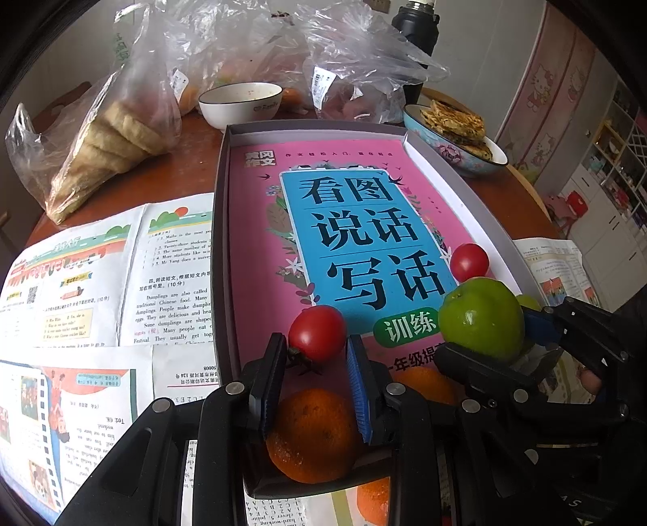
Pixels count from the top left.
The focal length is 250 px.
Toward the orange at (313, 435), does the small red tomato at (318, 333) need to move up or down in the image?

down

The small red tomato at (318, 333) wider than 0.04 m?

No.

